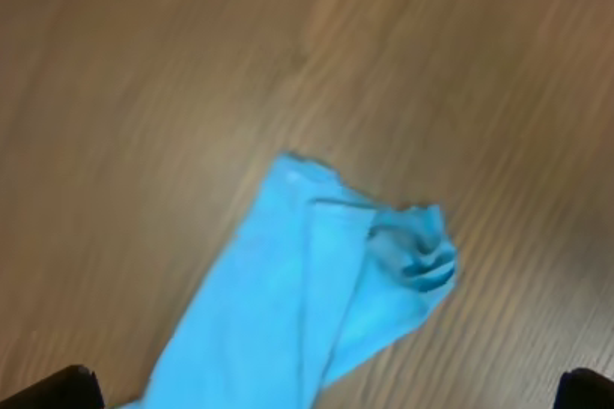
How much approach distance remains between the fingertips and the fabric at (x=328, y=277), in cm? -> 24.7 cm forward.
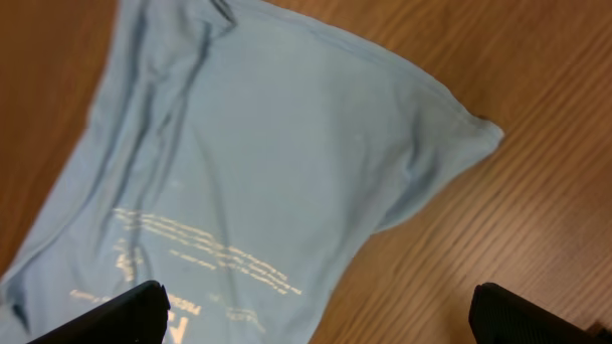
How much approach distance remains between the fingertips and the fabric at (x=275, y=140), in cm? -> 24.1 cm forward.
